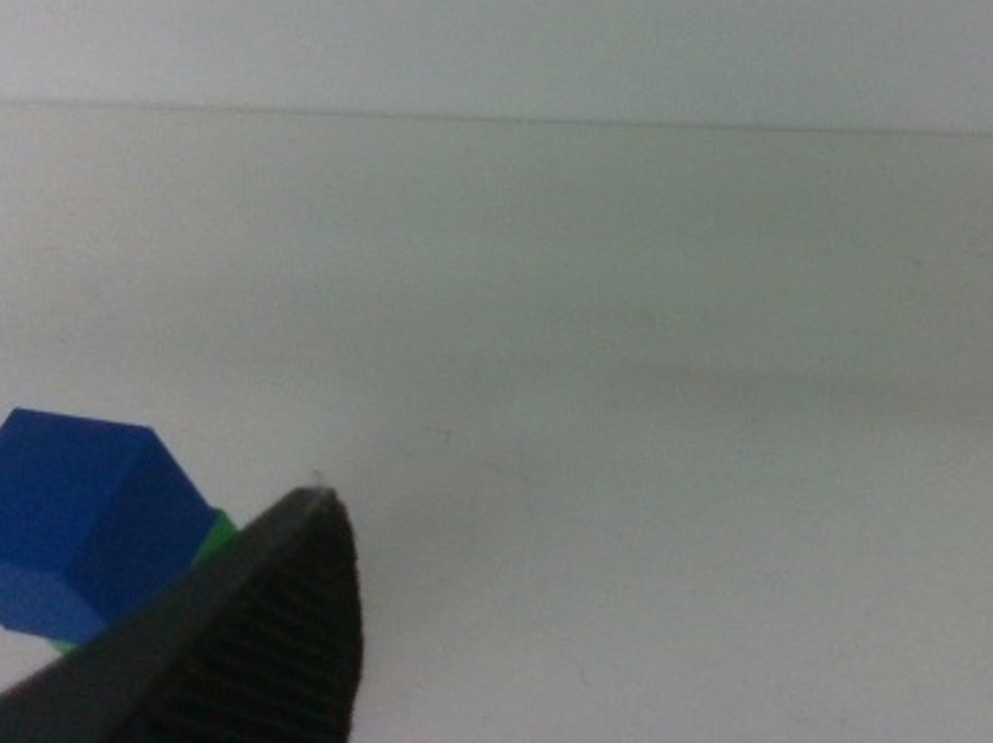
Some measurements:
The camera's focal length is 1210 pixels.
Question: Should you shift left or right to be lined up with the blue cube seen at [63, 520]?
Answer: left

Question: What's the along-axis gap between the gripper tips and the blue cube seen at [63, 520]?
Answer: approximately 20.0 cm

